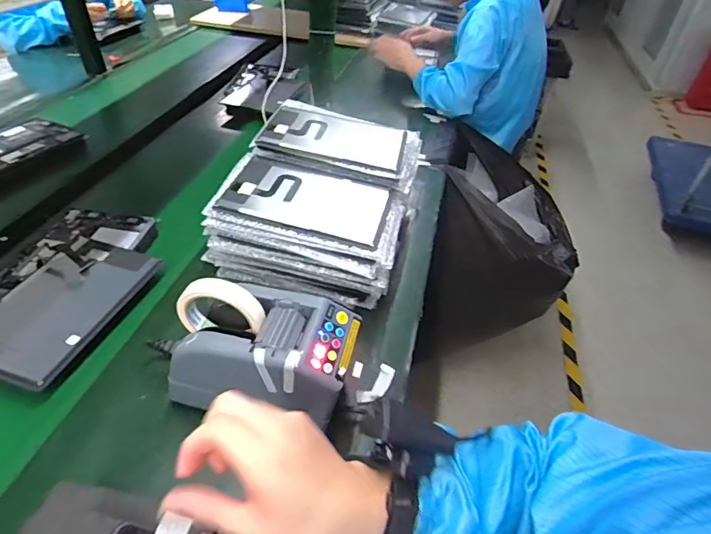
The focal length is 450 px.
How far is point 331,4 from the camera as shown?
1.097m

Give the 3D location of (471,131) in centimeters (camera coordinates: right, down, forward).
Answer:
(34.3, -39.9, 131.6)

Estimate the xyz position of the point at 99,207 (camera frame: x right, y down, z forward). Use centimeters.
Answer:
(-61.3, -14.3, 107.2)

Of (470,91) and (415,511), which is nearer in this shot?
(415,511)

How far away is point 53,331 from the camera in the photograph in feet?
1.981

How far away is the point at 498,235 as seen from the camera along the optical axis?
115.9 cm

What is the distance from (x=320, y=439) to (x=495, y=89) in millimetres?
1284

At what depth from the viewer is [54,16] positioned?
1464 millimetres

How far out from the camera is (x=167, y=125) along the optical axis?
3.773 feet

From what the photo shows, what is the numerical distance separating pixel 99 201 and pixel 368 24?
4.030 feet

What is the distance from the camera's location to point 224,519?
281 mm

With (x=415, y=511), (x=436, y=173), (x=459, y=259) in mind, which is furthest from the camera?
(x=459, y=259)

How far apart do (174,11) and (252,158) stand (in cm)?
150.9

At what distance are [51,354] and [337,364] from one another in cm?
38.1

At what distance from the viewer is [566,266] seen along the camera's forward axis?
49.28 inches

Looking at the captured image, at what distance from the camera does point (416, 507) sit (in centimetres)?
31.9

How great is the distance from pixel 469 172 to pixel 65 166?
3.578ft

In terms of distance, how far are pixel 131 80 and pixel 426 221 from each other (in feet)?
3.477

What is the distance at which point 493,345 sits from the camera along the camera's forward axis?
1419 mm

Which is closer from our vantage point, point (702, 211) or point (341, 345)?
point (341, 345)

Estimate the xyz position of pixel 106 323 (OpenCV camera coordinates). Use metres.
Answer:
(-0.344, 0.078, 0.616)

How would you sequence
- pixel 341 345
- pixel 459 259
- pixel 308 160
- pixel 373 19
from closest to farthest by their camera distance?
pixel 341 345
pixel 308 160
pixel 459 259
pixel 373 19
